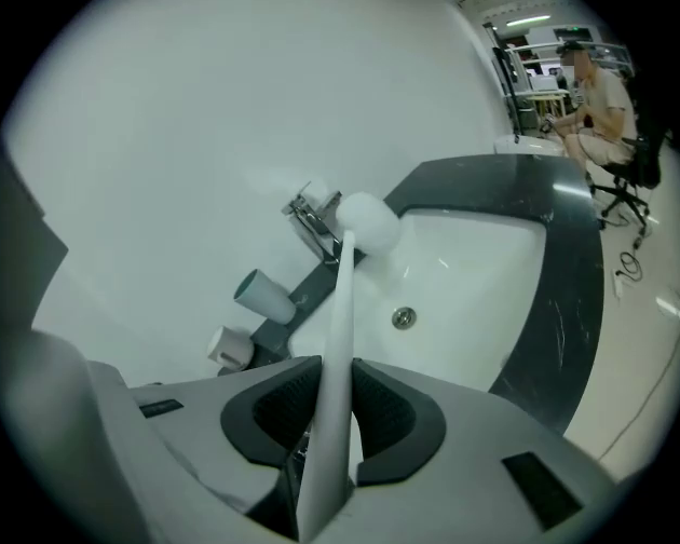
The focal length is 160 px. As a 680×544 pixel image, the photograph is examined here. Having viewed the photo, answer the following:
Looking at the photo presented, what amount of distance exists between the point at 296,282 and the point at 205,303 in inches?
9.10

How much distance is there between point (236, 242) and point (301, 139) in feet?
0.901

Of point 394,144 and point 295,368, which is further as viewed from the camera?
point 394,144

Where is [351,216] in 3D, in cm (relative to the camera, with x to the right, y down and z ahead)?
(1.5, -7.4, 20.9)

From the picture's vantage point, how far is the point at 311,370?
0.302 feet

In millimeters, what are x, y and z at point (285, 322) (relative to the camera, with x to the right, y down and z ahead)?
(-129, 120, 368)

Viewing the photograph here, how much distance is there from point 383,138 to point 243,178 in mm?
411

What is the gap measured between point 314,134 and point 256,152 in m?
0.144

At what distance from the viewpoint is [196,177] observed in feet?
0.763

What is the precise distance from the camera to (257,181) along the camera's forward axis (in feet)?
0.974

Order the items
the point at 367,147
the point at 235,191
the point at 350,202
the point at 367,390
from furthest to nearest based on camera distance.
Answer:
the point at 367,147, the point at 235,191, the point at 350,202, the point at 367,390

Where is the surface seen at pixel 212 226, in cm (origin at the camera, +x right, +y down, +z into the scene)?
(-26.4, -9.5, 27.9)

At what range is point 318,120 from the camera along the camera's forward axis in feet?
1.002

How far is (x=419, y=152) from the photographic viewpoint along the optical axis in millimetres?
484

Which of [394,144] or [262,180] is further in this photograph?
[394,144]

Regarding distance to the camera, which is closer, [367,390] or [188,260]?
[367,390]

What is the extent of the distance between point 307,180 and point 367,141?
220 millimetres

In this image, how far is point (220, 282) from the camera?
1.054 ft

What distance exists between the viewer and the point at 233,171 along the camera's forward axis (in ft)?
0.871

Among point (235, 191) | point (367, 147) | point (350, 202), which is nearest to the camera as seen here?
point (350, 202)

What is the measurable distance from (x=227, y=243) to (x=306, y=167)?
245mm

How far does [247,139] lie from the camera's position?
25.4 cm

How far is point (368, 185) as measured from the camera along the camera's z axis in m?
0.432
